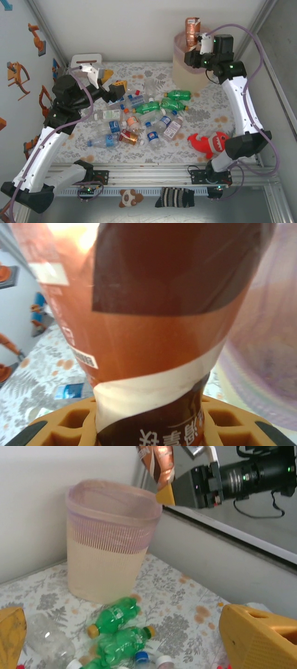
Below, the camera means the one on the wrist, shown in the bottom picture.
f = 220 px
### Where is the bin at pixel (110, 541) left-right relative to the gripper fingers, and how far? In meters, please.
left 0.025

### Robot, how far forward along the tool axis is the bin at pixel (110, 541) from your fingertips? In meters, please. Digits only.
0.383

